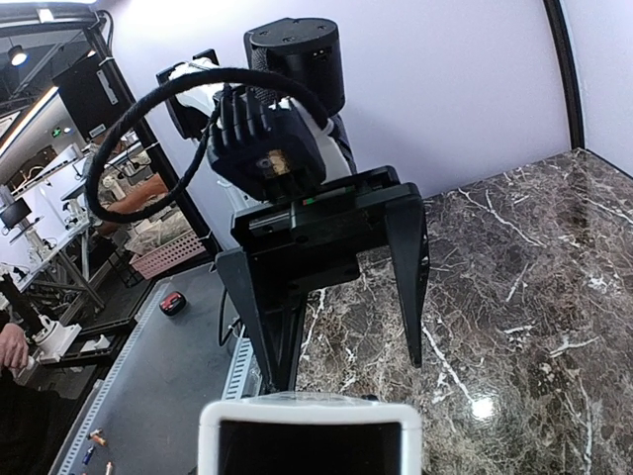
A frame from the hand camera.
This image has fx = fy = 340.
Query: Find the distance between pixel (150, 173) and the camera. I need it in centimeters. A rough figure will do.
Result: Roughly 95cm from the viewpoint.
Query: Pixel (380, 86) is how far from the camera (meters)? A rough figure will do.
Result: Around 0.66m.
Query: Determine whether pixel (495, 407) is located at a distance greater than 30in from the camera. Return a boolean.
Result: false
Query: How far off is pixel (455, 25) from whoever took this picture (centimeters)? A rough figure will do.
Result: I'd say 58cm.
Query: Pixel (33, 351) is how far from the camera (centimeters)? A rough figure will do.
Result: That's 77cm.
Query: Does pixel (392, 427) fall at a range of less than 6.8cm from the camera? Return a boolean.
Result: true
